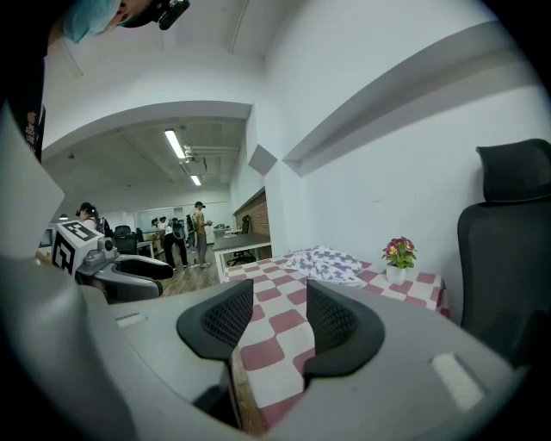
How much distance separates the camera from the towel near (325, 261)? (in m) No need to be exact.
0.51m
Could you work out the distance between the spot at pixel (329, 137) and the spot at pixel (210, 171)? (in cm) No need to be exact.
507cm
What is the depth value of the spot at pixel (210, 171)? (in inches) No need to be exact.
183in
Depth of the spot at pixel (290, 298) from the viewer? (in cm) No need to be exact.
38cm
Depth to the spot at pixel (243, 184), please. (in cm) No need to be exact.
288cm
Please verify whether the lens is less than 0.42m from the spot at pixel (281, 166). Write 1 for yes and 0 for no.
0
